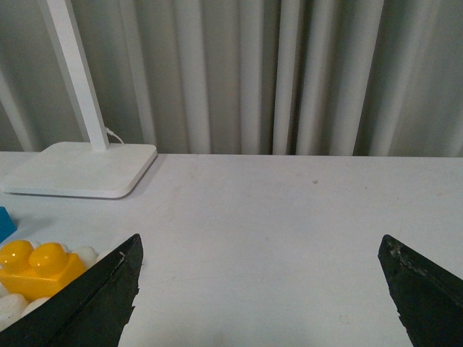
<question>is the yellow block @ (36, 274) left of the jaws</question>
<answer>yes</answer>
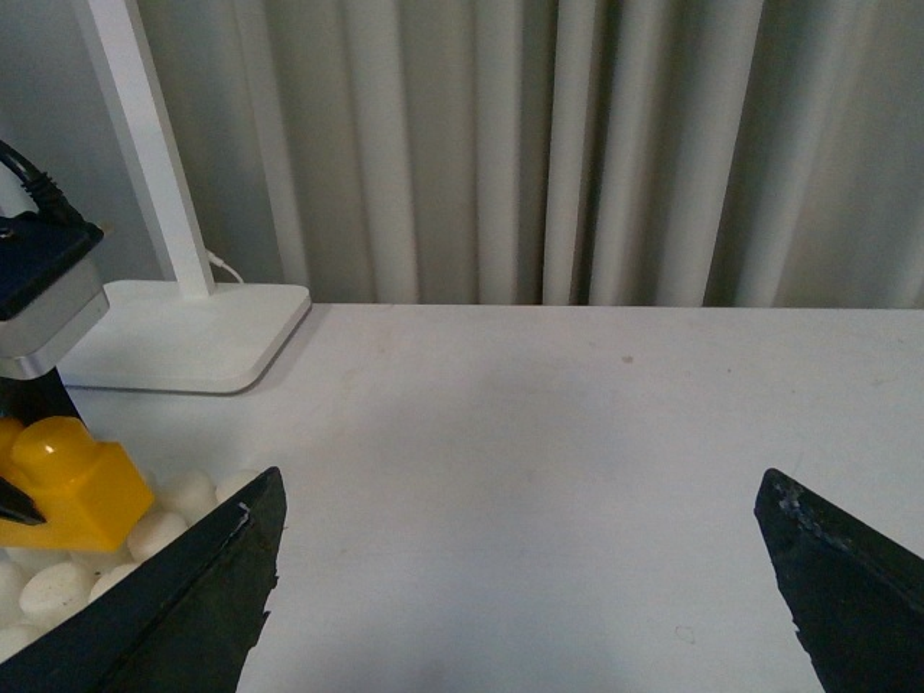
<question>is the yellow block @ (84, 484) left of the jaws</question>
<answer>yes</answer>
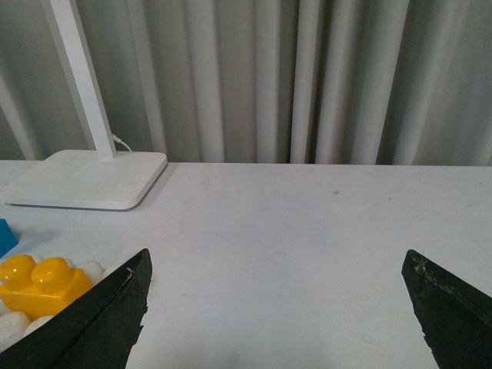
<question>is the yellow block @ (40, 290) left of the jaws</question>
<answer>yes</answer>
